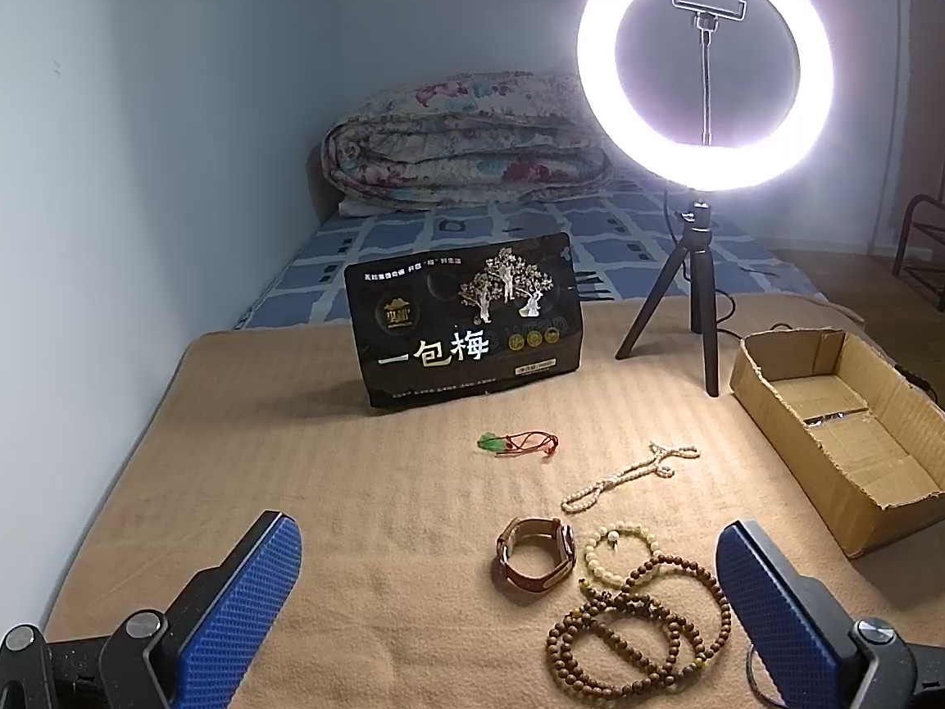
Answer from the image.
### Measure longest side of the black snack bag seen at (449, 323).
approximately 23.4 cm

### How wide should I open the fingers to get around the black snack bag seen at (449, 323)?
approximately 14.9 cm

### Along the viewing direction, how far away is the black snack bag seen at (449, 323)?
approximately 50.0 cm

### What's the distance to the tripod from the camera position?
approximately 49.1 cm

